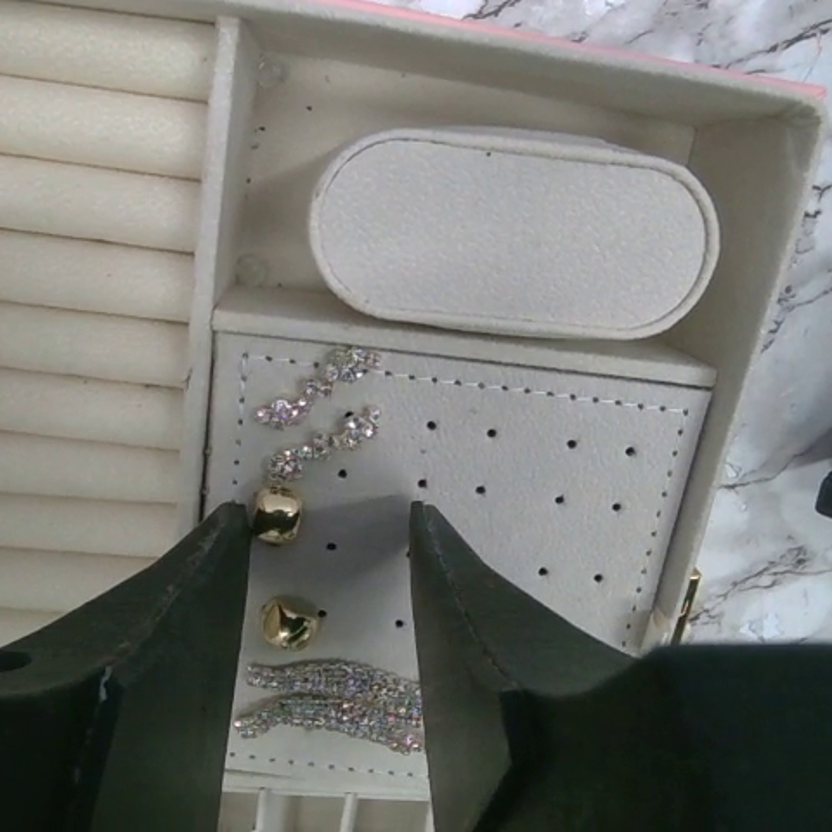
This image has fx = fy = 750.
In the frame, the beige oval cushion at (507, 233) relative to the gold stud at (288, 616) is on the right.
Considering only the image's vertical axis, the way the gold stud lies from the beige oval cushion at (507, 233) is down.
